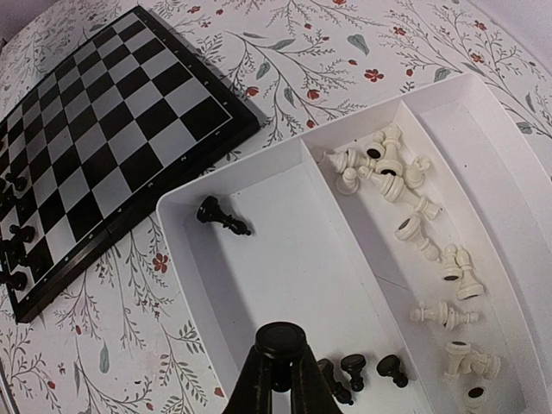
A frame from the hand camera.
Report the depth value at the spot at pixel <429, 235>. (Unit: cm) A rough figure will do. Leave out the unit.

18

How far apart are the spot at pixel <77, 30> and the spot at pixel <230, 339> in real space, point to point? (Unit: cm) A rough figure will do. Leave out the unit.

49

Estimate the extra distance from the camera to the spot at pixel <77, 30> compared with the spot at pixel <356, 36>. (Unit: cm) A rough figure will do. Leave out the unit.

8

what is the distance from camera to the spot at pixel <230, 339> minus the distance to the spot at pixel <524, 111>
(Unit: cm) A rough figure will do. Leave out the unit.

-3

